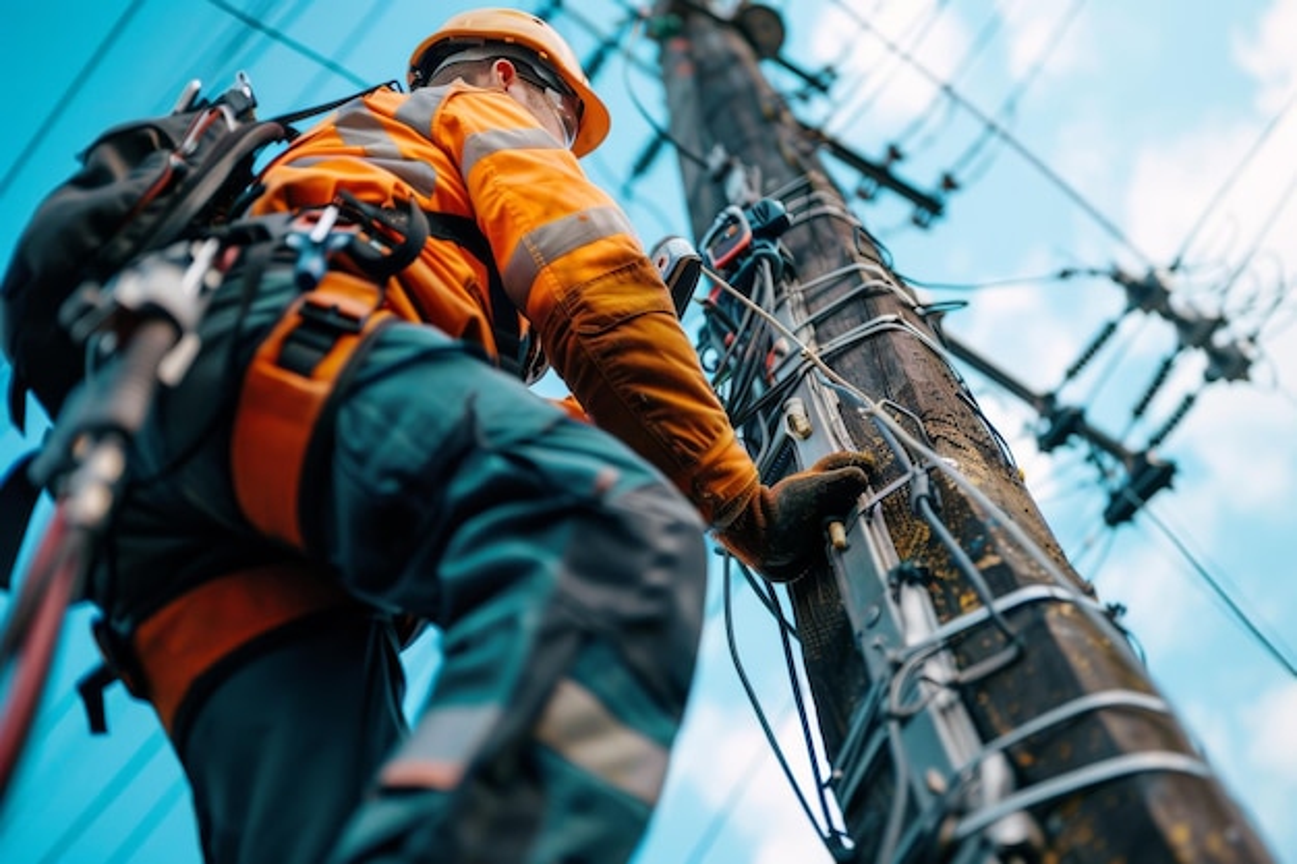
Identify whichever of the work glove at x=796, y=516 and the safety glasses at x=556, y=98 lies farther from the camera.
the safety glasses
Next, the distance between the safety glasses at x=556, y=98 and the work glove at x=796, y=516.
Close to 73 centimeters.
checking depth order, the spot at pixel x=251, y=235 or the spot at pixel x=369, y=135 nearer the camera?
The spot at pixel x=251, y=235 is closer.
